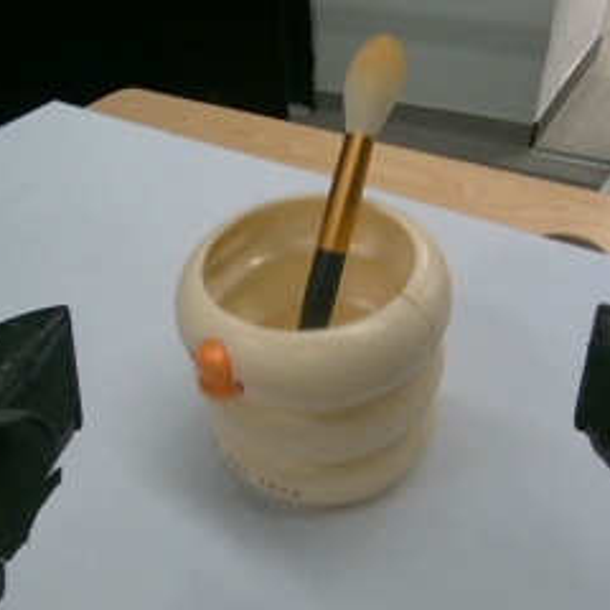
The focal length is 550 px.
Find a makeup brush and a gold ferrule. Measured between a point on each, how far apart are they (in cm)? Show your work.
Makeup brush: pixel (369, 92), depth ~ 20.3 cm
Gold ferrule: pixel (352, 171), depth ~ 20.7 cm
Offset across the image ~ 2.9 cm
Depth offset = 20.7 - 20.3 = 0.4 cm
Total distance = sqrt(offset across the image**2 + depth offset**2) = sqrt(2.9**2 + 0.4**2) = 2.9 cm
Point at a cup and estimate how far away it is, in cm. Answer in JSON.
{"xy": [321, 395], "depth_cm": 17.9}
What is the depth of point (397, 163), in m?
0.464
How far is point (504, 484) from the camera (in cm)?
23.2
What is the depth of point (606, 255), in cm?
32.8
